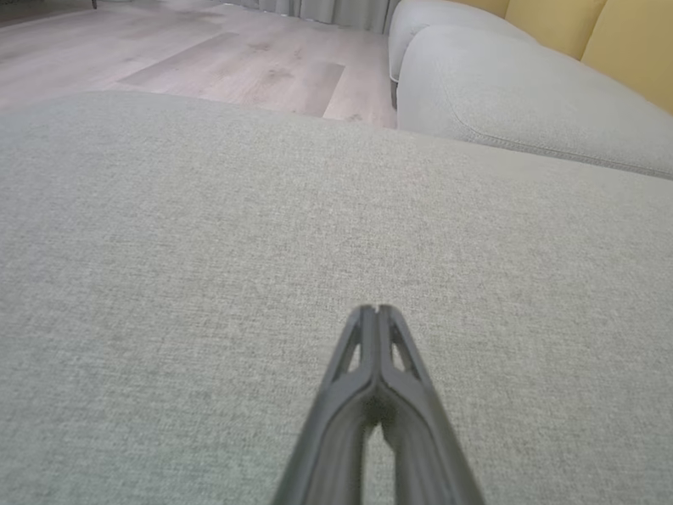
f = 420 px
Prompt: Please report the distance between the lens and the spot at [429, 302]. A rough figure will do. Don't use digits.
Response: nineteen centimetres

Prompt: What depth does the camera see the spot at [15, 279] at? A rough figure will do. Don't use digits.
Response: eighteen centimetres

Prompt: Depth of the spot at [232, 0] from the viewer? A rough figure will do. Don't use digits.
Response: three hundred thirty-three centimetres

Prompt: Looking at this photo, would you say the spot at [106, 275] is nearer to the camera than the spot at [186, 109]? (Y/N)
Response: Y

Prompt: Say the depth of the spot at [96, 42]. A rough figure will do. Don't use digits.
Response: one hundred ninety-one centimetres

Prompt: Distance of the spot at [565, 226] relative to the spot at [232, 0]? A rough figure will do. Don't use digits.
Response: three hundred seventy-two centimetres

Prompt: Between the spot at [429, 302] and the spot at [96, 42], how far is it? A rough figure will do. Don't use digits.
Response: two hundred twenty-three centimetres

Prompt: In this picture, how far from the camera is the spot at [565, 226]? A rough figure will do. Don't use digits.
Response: twenty-six centimetres

